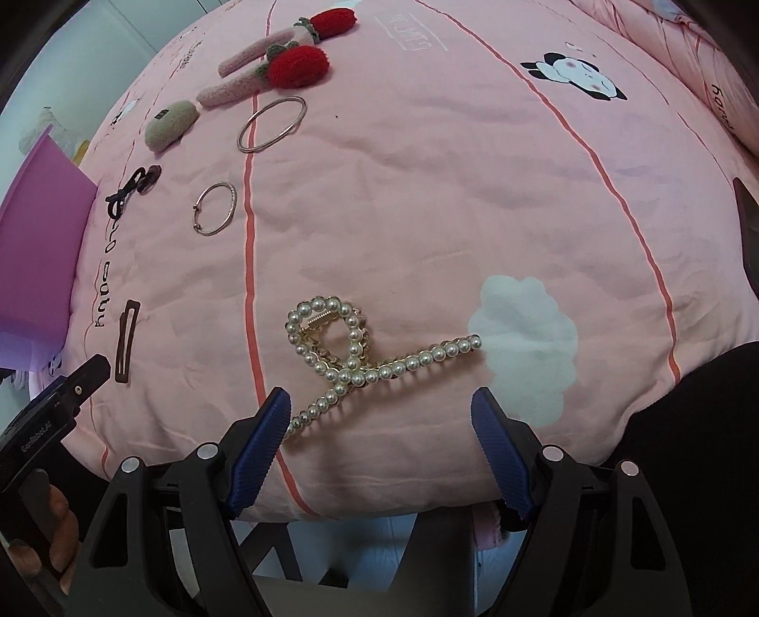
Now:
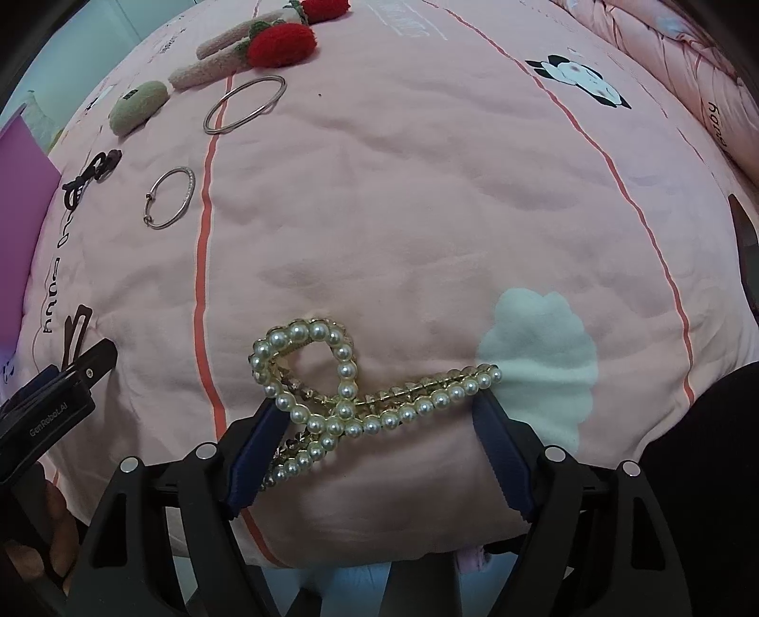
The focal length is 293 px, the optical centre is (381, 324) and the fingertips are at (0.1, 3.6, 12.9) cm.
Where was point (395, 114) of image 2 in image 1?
[402, 132]
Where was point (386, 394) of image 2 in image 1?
[394, 358]
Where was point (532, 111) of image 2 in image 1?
[524, 117]
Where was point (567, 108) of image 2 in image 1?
[557, 109]
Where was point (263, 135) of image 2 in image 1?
[292, 154]
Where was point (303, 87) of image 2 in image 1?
[322, 108]
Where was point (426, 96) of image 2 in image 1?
[428, 112]
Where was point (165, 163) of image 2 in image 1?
[207, 178]
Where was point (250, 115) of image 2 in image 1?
[278, 135]
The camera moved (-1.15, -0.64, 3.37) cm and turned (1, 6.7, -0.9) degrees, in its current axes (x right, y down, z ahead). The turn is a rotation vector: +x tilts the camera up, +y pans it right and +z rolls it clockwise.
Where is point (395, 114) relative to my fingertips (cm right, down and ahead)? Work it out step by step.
Match in image 1: (402, 132)
Lens distortion: too large to triangulate
Depth by eye ~ 13.7 cm
Right of the camera ~ 0.9 cm
Down from the camera ~ -12.2 cm
Offset = (right, down, depth) - fingertips = (0.9, -12.2, 13.7) - (0.1, 3.6, 12.9) = (0.8, -15.8, 0.8) cm
Between the fingers? no
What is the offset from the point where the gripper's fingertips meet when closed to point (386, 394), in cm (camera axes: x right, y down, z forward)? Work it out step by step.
Match in image 1: (394, 358)
Lens distortion: small
Without the rotation = (394, 358) rotated by (-1, -6.7, 0.9) degrees = (359, 363)
Shift in y = 363 - 394 = -31 px
Pixels from centre = 363 - 324 = 39 px
Depth = (focal length * move down - pixels from centre * move ahead) / shift = (293 * (-0.64) - 39 * 3.37) / (-31) = (-187.52 - 131.43) / (-31) = -318.95 / (-31) = 10.3 cm
Right of the camera = (x - centre x) * depth / focal length = (386 - 381) * 10.3 / 293 = 0.2 cm
Down from the camera = (y - centre y) * depth / focal length = (394 - 324) * 10.3 / 293 = 2.5 cm
Offset = (right, down, depth) - fingertips = (0.2, 2.5, 10.3) - (0.1, 3.6, 12.9) = (0.1, -1.1, -2.6) cm
Between the fingers? maybe
